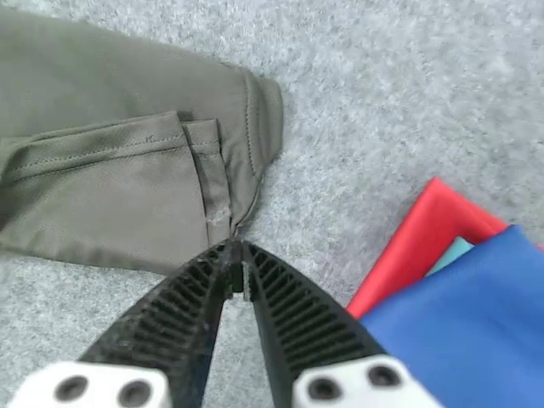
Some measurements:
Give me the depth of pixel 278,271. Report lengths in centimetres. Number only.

11.7

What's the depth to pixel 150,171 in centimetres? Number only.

22.7

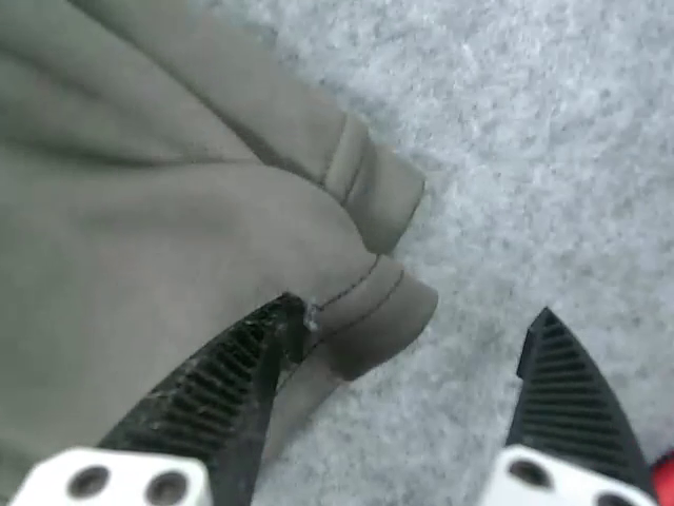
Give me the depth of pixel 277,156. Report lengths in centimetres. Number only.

12.2

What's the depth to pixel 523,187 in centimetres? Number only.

13.4

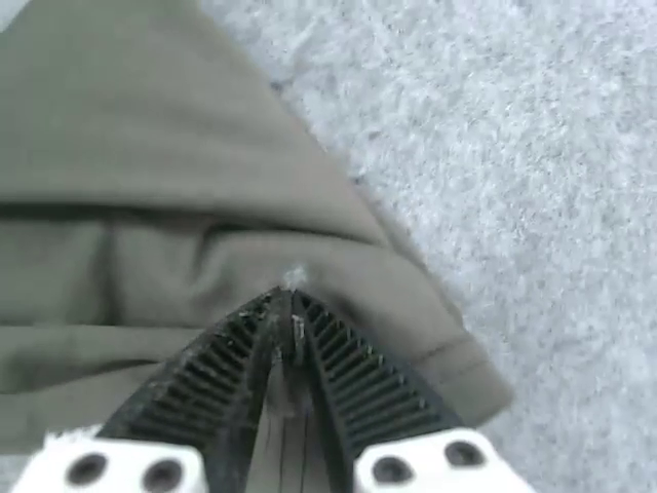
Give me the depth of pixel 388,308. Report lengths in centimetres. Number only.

14.4

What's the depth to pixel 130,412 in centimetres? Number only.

8.4

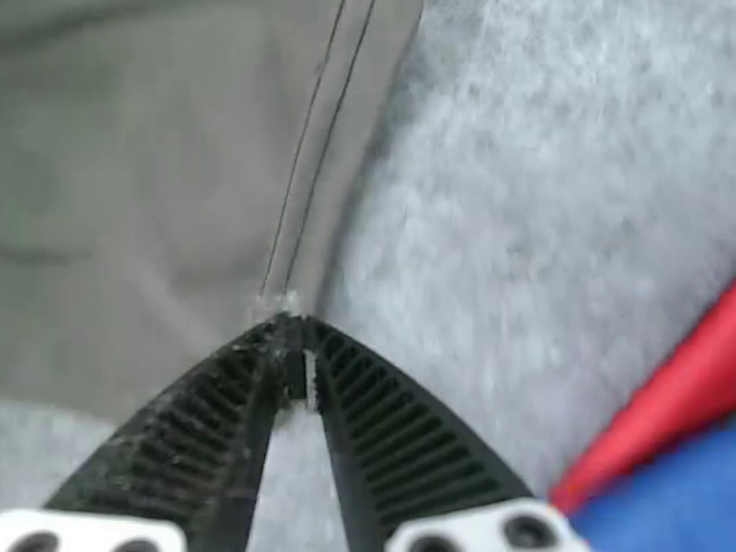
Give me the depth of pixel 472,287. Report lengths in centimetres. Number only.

20.0

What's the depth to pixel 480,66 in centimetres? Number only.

17.4

